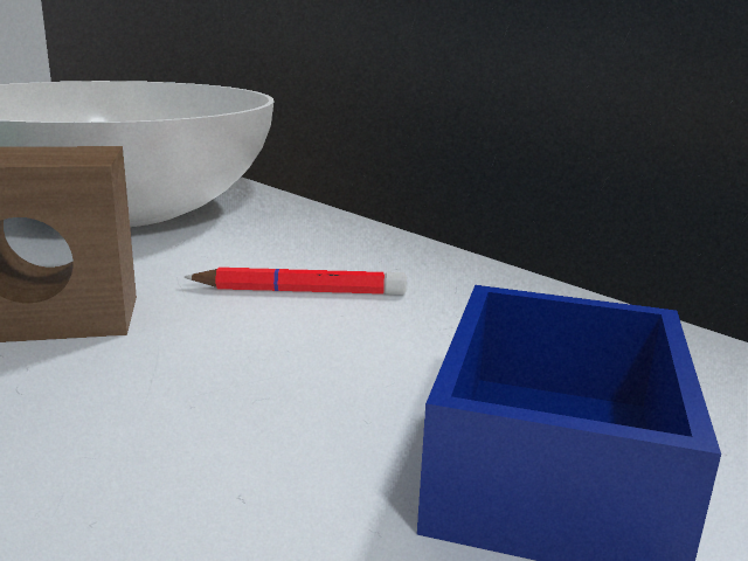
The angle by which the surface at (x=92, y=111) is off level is 69°.
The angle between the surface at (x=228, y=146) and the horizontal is 69°.
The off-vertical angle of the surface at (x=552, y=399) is 90°.
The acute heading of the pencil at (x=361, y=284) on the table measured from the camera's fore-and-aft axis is 89°.
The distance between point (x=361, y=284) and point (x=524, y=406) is 110 mm.
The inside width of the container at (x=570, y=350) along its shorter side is 51 mm.
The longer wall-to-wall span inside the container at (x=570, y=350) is 68 mm.
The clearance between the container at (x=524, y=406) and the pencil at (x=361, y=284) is 78 mm.
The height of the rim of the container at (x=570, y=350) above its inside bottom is 31 mm.
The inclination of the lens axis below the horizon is 21°.
